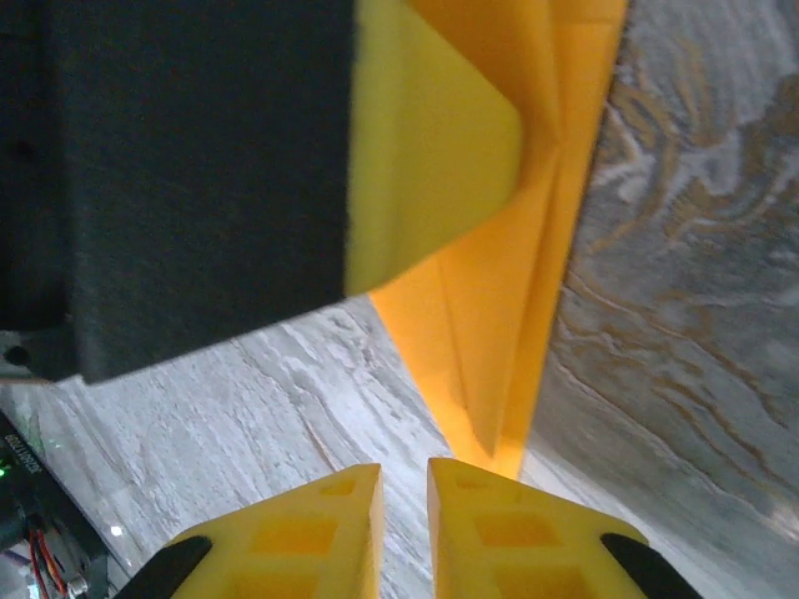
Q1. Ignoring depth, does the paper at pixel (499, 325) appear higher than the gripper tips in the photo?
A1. Yes.

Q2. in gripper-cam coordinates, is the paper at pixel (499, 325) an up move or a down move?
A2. It's up.

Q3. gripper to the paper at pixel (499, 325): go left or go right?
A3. Right, judging by the image.

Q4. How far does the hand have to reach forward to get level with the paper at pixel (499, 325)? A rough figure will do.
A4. Approx. 16 mm.

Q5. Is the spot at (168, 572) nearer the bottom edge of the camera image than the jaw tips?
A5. Yes.

